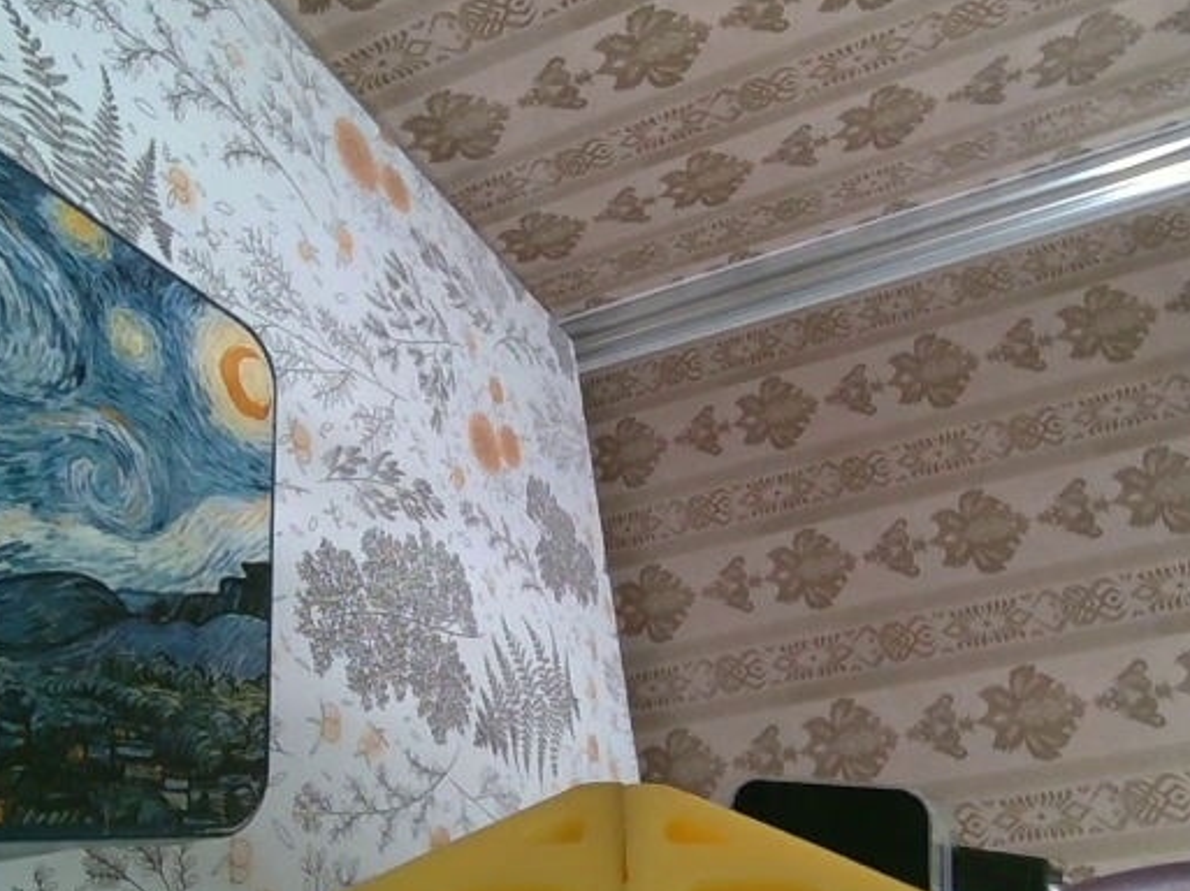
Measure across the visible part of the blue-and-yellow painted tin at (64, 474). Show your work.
Physical span ≈ 12.8 cm
Edge pixels: (64, 198), (64, 841)
Span in pixels = 841 - 198 = 643 px
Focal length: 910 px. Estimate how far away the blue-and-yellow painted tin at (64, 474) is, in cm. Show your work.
Distance from the camera = focal length × physical span / span in pixels = 910 × 12.8 / 643 = 18.1 cm
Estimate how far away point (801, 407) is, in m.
0.786
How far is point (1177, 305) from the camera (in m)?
0.703
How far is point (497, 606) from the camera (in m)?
0.526
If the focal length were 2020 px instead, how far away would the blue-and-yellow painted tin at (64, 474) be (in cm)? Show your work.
Distance from the camera = focal length × physical span / span in pixels = 2020 × 12.8 / 643 = 40.2 cm
